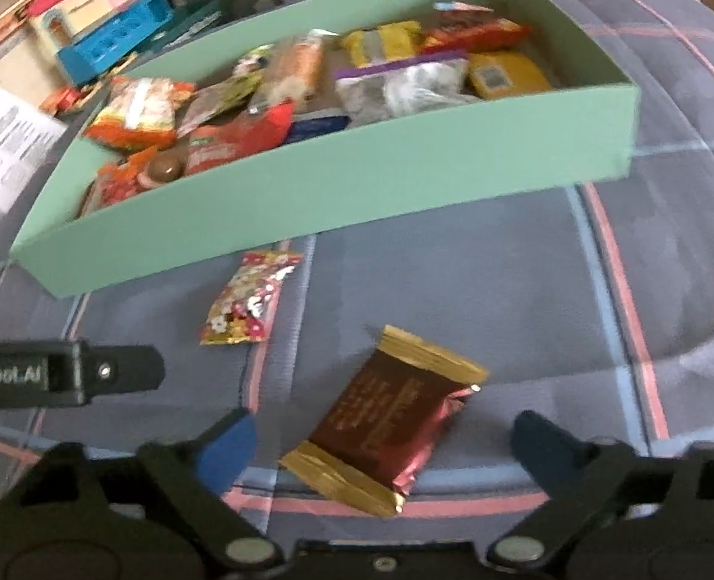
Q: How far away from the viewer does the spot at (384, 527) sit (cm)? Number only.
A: 14.8
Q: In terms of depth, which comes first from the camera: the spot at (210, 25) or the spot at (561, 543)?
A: spot at (561, 543)
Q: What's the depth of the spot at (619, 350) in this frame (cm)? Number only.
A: 16.1
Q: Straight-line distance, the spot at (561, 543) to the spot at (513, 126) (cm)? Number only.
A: 18.3
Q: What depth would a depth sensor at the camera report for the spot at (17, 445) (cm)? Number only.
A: 21.8
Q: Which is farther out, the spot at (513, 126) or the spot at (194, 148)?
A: spot at (194, 148)
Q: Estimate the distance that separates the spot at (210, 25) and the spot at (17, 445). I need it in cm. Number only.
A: 99.2
